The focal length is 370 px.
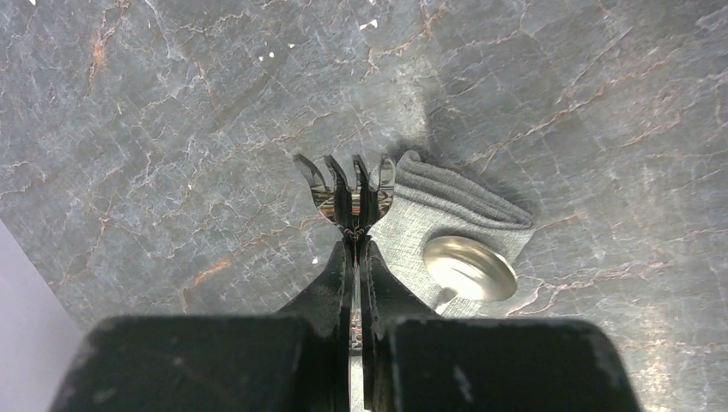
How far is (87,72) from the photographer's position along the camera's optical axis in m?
0.26

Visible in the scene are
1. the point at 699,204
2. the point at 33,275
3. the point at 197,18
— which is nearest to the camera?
the point at 699,204

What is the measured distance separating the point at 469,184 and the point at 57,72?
29.8cm

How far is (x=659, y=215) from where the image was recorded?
167mm

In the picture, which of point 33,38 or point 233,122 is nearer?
point 233,122

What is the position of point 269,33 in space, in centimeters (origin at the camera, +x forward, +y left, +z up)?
(19.6, 4.9, 9.3)

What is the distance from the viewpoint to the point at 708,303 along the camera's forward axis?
17.6 centimetres

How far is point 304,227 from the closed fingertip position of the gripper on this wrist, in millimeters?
102

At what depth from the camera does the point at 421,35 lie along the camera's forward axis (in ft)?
0.56

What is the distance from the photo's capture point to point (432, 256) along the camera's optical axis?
192 mm

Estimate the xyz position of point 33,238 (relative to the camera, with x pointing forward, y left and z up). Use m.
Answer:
(0.384, 0.344, -0.032)

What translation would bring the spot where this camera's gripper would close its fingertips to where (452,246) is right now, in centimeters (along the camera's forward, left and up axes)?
(3.3, -4.6, -0.3)

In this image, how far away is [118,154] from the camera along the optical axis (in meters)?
0.28

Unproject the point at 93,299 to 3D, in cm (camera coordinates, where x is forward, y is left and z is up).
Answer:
(39.5, 28.9, -9.9)

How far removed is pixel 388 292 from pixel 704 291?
0.579 feet

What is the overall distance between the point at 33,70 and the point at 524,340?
1.223 feet

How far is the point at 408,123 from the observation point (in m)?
0.19

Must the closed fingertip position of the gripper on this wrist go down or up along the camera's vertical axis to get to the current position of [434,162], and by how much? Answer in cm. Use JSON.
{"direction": "up", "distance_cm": 4.0}

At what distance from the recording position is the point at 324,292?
9.3cm

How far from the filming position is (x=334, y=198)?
13.1 cm

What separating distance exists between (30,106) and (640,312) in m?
0.44

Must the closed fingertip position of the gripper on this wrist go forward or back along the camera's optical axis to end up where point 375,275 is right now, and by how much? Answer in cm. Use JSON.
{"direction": "back", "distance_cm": 4.4}

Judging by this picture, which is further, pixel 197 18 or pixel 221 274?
pixel 221 274

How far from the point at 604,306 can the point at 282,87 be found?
211 mm

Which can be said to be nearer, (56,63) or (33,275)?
(56,63)

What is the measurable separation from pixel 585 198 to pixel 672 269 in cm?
5.4

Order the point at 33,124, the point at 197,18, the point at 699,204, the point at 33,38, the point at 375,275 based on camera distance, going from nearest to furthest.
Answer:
the point at 375,275 → the point at 699,204 → the point at 197,18 → the point at 33,38 → the point at 33,124
